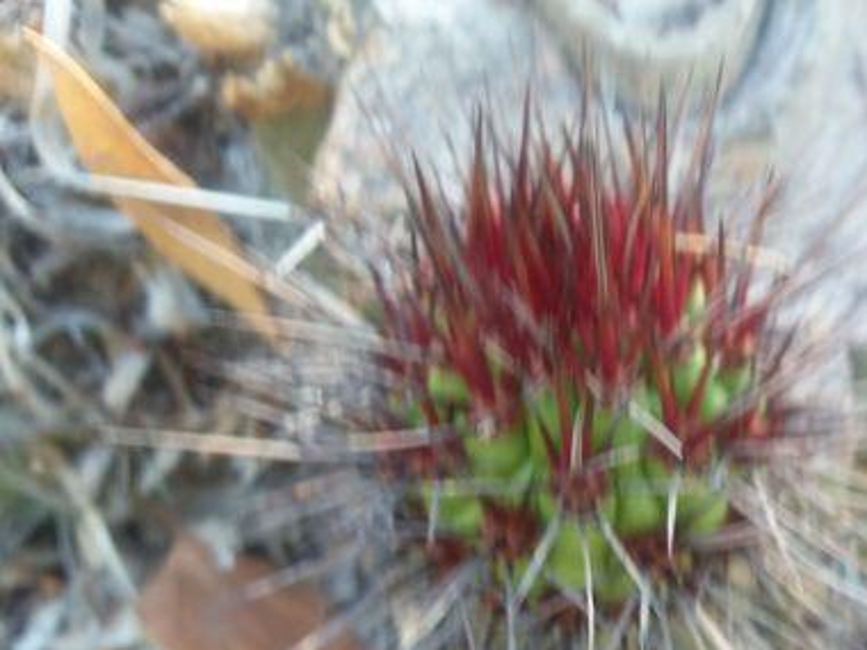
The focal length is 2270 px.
- Find the true width of the cactus crown seen at (573, 363). Use centimetres.
= 6.5
- Depth reading at the cactus crown seen at (573, 363), in centimetres?
= 30.6
